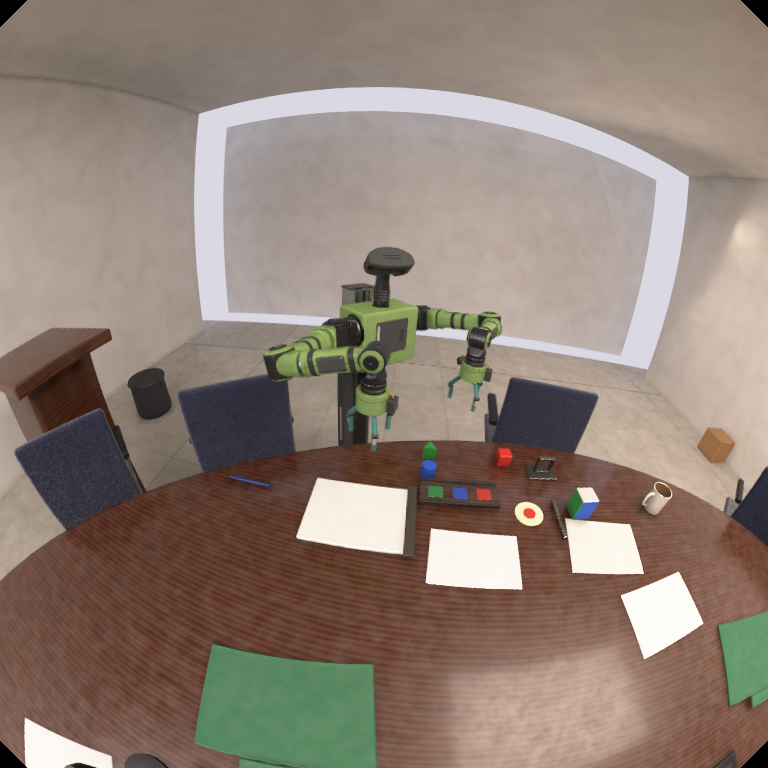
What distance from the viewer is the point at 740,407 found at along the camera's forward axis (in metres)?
1.860

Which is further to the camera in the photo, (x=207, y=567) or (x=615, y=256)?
(x=615, y=256)

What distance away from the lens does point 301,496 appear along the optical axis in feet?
2.975

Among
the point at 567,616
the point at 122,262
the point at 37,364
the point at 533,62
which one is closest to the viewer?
the point at 567,616

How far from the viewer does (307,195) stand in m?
4.012

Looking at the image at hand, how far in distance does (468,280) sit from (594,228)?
2.287m

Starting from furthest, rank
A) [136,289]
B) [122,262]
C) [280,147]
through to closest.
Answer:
[280,147] → [136,289] → [122,262]

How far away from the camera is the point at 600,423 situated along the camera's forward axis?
2676 mm

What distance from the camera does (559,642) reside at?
0.495m

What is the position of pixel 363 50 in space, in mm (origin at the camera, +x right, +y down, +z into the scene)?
(-181, -2950, 1666)

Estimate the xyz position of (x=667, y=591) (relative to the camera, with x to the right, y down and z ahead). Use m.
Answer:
(0.865, 0.633, 0.530)

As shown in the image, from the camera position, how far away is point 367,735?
33.0 cm

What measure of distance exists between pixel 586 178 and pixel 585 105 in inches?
70.17

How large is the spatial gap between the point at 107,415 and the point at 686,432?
5.232 metres

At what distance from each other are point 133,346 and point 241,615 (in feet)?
11.437

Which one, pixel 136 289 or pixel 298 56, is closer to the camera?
pixel 298 56

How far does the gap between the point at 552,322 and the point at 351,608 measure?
505.8 cm

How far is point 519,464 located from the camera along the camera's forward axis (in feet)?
3.571

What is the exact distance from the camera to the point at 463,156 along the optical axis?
3.536m

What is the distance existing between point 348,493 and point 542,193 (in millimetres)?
4776

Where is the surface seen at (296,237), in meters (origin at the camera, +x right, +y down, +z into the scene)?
(-1.333, -2.232, 4.338)

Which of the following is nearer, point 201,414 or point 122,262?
point 201,414

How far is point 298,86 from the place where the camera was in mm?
2374
